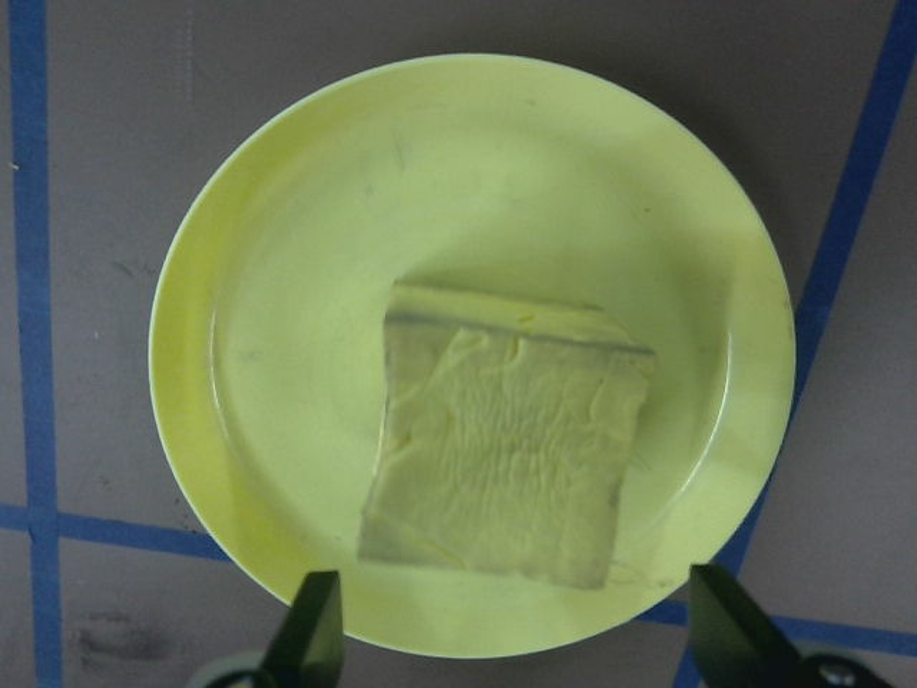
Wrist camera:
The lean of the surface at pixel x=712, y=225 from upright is 50 deg.
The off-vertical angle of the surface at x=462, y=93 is 49 deg.
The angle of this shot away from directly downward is 18 deg.
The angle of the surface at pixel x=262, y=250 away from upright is 76 deg.
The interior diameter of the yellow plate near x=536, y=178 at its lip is 178 mm.
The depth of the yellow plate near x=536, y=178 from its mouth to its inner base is 17 mm.
